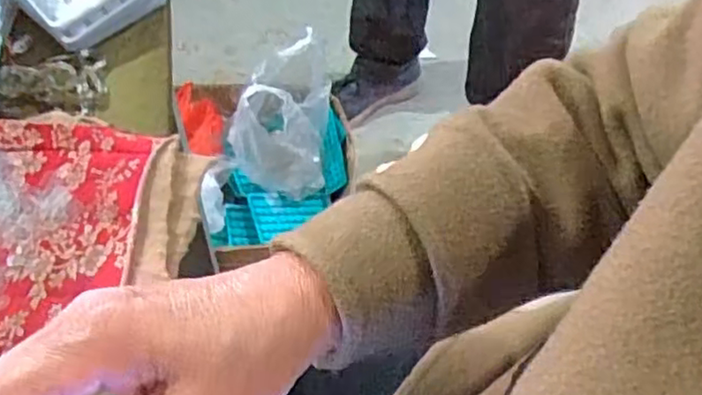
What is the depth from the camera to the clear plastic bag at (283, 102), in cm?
94.7
